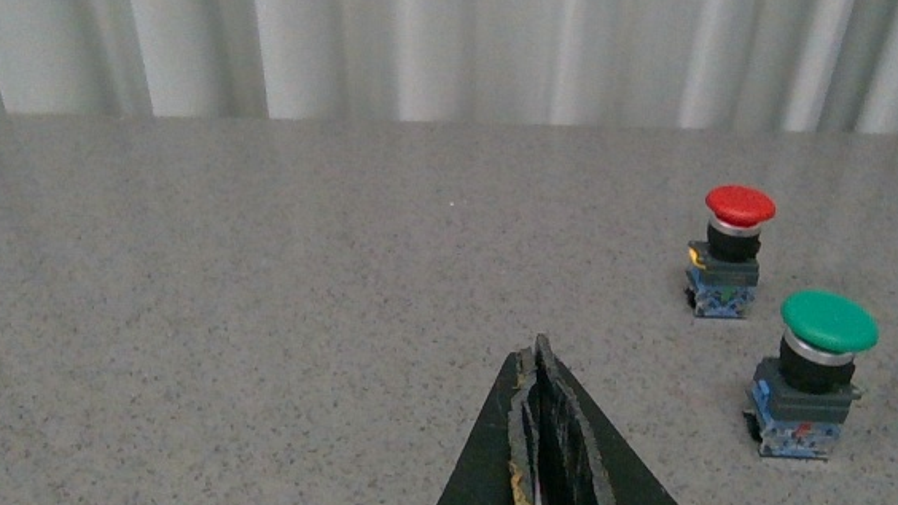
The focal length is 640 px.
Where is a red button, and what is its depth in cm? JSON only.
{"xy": [741, 206], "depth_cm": 35.4}
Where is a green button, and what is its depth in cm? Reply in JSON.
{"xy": [833, 324], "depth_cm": 26.7}
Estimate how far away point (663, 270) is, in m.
0.433
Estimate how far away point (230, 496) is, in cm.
27.3
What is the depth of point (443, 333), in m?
0.372
